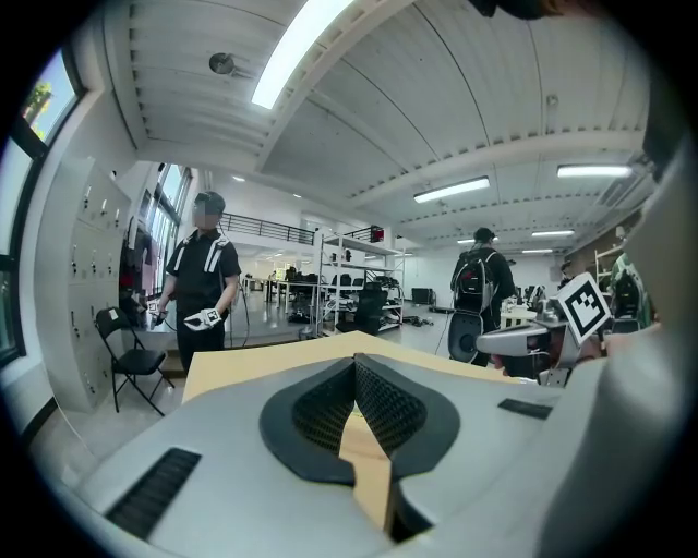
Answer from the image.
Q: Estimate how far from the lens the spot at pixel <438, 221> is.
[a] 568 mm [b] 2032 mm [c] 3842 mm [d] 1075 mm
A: [c]
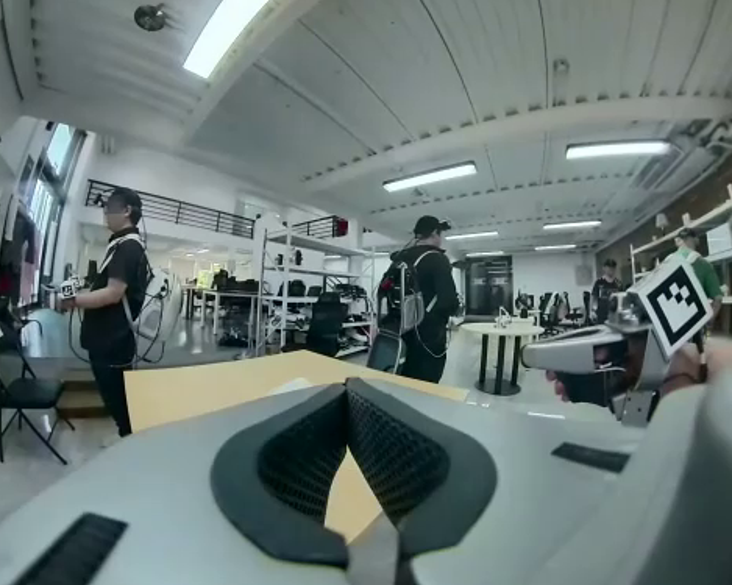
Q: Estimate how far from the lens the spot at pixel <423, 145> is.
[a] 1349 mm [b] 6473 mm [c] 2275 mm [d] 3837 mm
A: [c]
